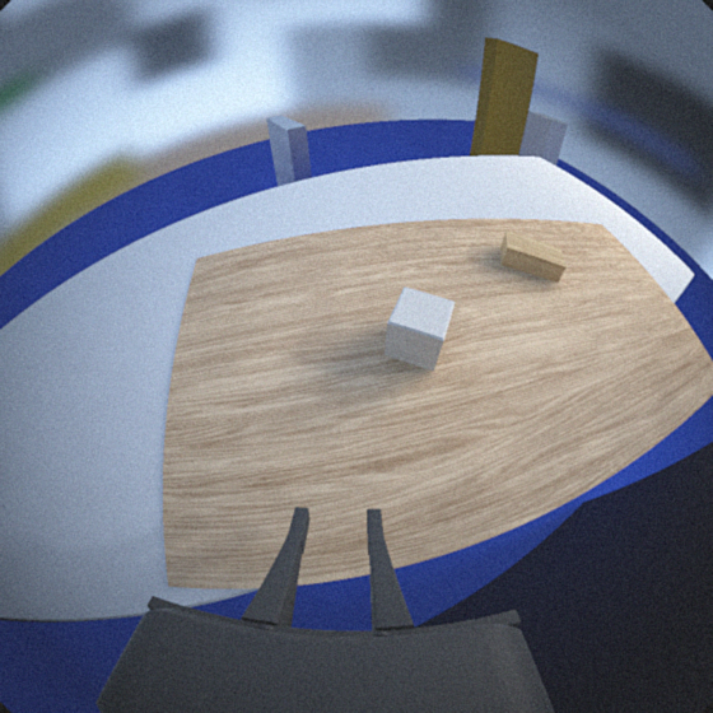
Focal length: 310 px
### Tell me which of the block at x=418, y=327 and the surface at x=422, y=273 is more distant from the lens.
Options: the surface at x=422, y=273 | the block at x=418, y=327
the surface at x=422, y=273

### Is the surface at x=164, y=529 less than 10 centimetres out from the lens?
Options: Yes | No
No

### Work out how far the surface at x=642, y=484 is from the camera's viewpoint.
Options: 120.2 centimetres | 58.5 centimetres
58.5 centimetres

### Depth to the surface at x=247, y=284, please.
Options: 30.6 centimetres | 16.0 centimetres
30.6 centimetres

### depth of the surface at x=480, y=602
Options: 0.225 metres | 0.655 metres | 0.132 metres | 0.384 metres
0.655 metres

